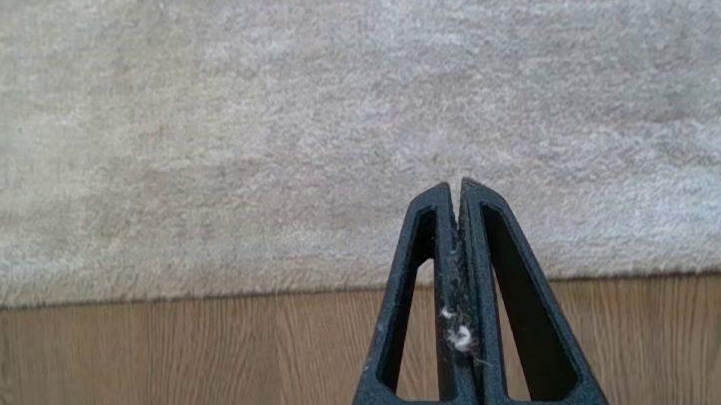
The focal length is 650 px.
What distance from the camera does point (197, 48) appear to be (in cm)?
59.4

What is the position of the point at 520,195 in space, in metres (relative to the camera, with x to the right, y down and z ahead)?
(0.139, -0.005, 0.554)

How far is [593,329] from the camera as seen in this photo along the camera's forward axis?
21.68 inches

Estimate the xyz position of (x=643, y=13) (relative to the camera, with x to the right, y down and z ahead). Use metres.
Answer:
(0.243, -0.162, 0.546)

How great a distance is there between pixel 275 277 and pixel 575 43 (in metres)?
0.332

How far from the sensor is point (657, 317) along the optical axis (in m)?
0.545

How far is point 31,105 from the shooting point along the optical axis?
61.3 centimetres

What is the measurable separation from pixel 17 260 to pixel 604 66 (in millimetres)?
559

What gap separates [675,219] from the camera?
52.9 centimetres

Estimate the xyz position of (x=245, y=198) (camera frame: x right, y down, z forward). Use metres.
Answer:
(-0.101, -0.002, 0.585)

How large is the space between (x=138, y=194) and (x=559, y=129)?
379 millimetres

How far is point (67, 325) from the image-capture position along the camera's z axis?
616mm

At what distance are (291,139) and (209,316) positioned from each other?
0.586 ft

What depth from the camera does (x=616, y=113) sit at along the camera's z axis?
1.791 feet

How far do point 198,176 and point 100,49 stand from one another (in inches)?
5.79

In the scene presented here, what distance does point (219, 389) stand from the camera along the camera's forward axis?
594 mm

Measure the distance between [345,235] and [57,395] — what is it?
0.316m

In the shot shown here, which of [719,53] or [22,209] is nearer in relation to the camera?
[719,53]

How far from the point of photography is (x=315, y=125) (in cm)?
57.8
